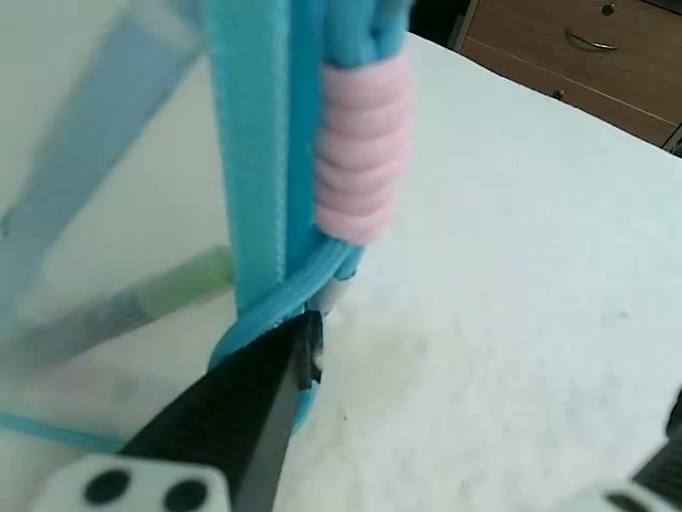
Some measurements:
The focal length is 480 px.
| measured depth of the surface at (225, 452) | 8.7 centimetres |
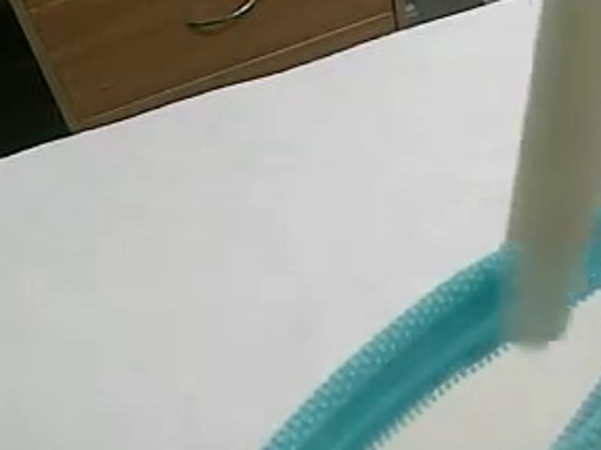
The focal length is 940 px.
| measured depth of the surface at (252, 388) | 47.4 centimetres |
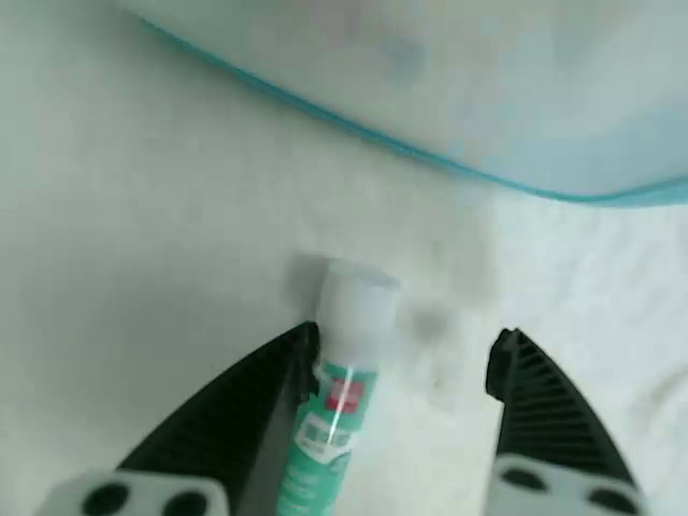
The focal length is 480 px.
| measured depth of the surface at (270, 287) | 19.0 centimetres |
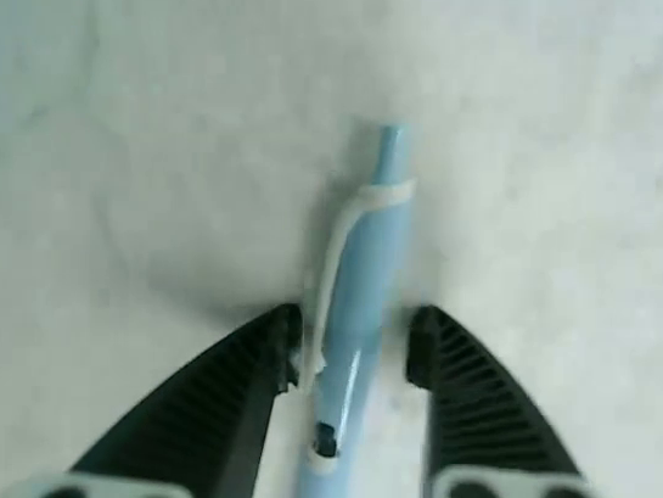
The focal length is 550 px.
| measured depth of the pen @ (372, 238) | 13.4 centimetres |
